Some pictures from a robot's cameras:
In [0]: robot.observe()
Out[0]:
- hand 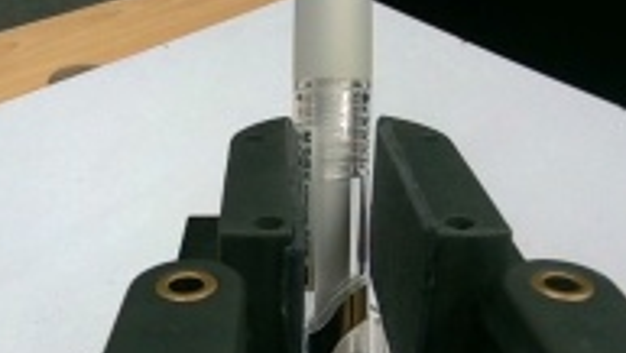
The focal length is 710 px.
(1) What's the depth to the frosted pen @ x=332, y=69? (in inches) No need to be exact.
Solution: I'd estimate 4 inches.
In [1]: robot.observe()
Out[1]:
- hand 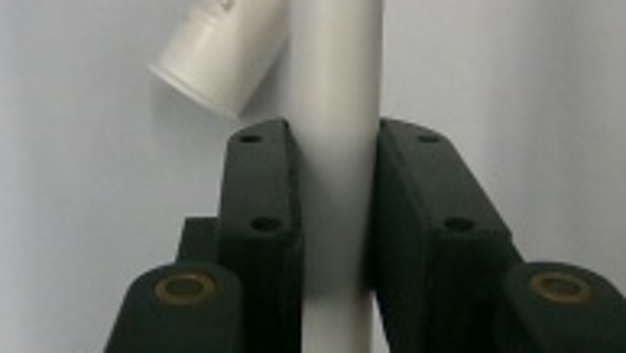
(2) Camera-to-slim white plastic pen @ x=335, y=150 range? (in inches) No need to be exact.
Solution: Around 4 inches.
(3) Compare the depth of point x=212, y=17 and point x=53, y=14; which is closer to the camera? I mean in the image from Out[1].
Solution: The nearer one is point x=212, y=17.
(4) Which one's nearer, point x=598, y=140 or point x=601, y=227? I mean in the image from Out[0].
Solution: Looks like point x=601, y=227.
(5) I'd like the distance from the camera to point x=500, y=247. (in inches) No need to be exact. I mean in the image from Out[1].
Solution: Maybe 3 inches.
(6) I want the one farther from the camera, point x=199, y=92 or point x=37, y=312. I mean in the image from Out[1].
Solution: point x=37, y=312
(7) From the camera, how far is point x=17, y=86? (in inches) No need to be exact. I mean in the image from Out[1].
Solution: Looks like 8 inches.
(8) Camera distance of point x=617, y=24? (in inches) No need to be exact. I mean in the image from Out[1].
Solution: 7 inches.
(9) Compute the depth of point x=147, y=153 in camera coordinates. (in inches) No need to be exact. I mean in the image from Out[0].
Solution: Estimated at 14 inches.
